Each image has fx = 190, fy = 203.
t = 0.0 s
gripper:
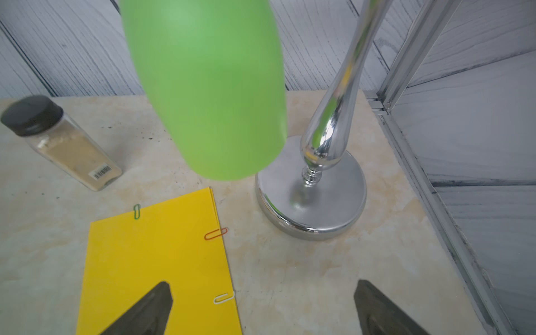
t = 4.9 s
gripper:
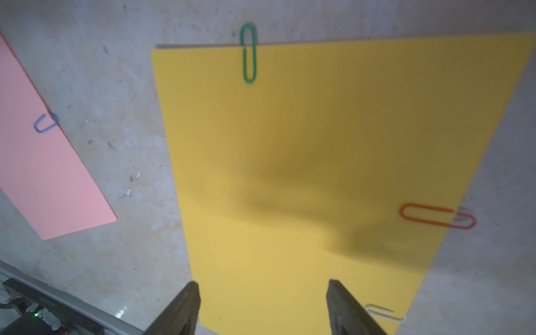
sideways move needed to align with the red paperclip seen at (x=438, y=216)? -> 7.8 cm to the right
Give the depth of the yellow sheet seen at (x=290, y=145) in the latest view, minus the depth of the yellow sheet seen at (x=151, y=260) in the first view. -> -11.0 cm
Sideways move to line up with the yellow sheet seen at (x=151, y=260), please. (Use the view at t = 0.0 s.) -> 12.4 cm to the left
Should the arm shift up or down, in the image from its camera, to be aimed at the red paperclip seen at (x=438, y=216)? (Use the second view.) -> up
